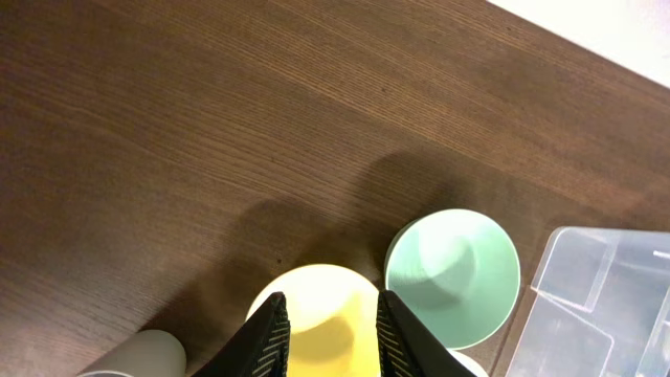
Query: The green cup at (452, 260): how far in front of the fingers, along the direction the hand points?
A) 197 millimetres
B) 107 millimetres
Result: A)
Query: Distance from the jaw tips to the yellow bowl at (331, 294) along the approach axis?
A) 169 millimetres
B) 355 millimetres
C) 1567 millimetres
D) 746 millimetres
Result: A)
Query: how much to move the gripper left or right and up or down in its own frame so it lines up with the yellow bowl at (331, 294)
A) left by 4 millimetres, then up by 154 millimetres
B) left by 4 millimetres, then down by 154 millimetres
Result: B)
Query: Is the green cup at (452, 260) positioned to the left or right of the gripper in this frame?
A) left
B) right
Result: B)
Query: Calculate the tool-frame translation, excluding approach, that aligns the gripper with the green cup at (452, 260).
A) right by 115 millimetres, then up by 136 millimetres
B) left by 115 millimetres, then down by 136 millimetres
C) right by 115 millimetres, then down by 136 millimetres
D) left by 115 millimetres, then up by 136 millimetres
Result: C)
